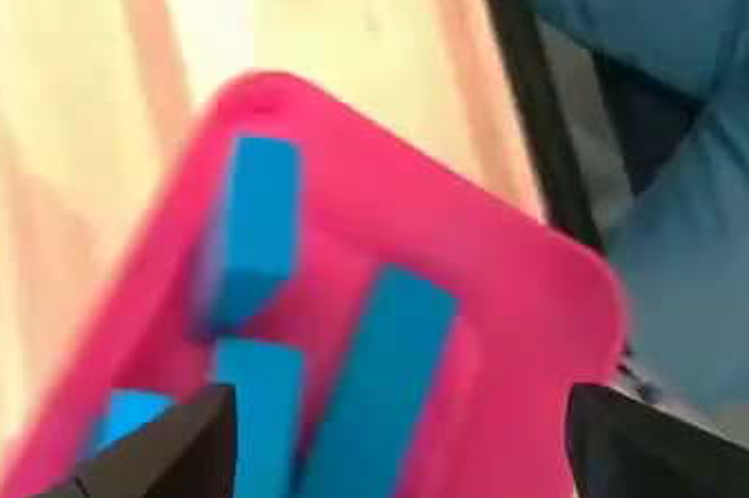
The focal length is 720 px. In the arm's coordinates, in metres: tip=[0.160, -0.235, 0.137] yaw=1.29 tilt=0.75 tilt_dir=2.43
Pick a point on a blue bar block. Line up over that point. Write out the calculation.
Blue bar block: pixel (258, 365)
Going straight down, the gripper lands at: (250, 468)
Offset right in the image ≈ 0.001 m
Offset up in the image ≈ 0.026 m
Image right, in the arm's axes = (cos(yaw), sin(yaw)) = (cos(1.29), sin(1.29)) = (0.277, 0.961)
Image up, in the arm's axes = (-sin(yaw), cos(yaw)) = (-0.961, 0.277)
Move = offset right × image right + offset up × image up = 0.001 × (0.277, 0.961) + 0.026 × (-0.961, 0.277) = (-0.025, 0.008) m
Goal = tip + move = (0.160, -0.235) + (-0.025, 0.008) = (0.135, -0.227) m
Length of the move = √((-0.025)² + 0.008²) = 0.026 m
Lined up before the move (within 0.02 m)? 0.026 ≥ 0.02, so no
